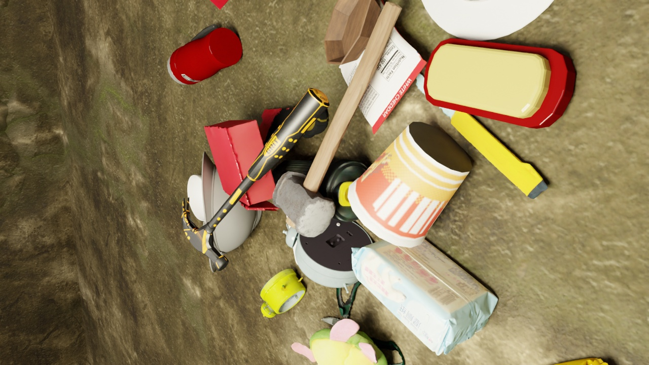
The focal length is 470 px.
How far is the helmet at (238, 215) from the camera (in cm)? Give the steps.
Edge pixels: (202, 160), (260, 221)
True span parallel to the image plane ≈ 18.1 cm
Apparent span = sqrt((260 - 202)^2 + (221 - 160)^2) = 84 px
Depth = focal length * true span / apparent span = 470 * 18.1 / 84 = 101.3 cm
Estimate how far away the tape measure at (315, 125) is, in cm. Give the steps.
Edge pixels: (328, 108), (304, 138)
True span parallel to the image plane ≈ 6.5 cm
Apparent span = sqrt((328 - 304)^2 + (138 - 108)^2) = 38 px
Depth = focal length * true span / apparent span = 470 * 6.5 / 38 = 80.4 cm
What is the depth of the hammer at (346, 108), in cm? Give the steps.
Edge pixels: (395, 4), (309, 191)
True span parallel to the image plane ≈ 27.9 cm
Apparent span = sqrt((395 - 309)^2 + (191 - 4)^2) = 206 px
Depth = focal length * true span / apparent span = 470 * 27.9 / 206 = 63.7 cm
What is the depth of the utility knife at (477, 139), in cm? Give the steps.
Edge pixels: (416, 77), (541, 192)
True span parallel to the image plane ≈ 21.0 cm
Apparent span = sqrt((541 - 416)^2 + (192 - 77)^2) = 170 px
Depth = focal length * true span / apparent span = 470 * 21.0 / 170 = 58.1 cm
